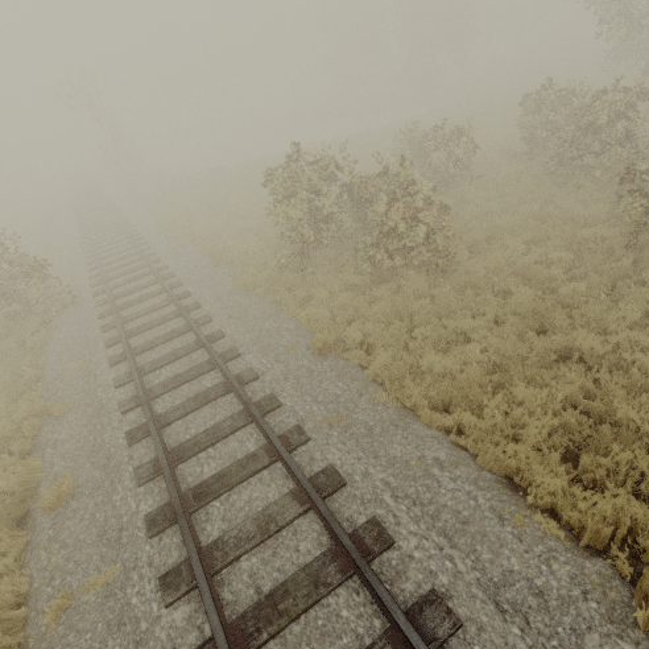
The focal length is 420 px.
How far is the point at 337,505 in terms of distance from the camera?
17.9 ft

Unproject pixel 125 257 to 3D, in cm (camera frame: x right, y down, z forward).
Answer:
(-774, -262, 1674)

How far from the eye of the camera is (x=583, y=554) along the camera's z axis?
458 centimetres

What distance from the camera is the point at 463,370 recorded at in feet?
25.3

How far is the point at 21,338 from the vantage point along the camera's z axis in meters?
12.5

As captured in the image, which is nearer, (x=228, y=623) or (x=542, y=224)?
(x=228, y=623)

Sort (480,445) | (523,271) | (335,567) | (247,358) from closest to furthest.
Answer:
(335,567)
(480,445)
(247,358)
(523,271)

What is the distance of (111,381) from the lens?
927 cm

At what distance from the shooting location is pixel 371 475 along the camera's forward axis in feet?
19.0

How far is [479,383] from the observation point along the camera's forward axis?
287 inches

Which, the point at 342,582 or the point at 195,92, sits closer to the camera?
the point at 342,582

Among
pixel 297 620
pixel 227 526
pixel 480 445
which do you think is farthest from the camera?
pixel 480 445

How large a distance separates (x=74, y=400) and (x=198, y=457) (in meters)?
4.21

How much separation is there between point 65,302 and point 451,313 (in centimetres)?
1213

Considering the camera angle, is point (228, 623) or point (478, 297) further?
point (478, 297)

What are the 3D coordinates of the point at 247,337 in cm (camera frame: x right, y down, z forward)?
(-175, 28, 970)

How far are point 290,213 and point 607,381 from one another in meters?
8.61

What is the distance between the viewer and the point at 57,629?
16.9 feet

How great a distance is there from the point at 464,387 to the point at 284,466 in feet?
10.0

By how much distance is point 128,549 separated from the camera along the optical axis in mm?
5699

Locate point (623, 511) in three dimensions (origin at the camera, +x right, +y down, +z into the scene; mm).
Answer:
(3494, 2176, 4855)
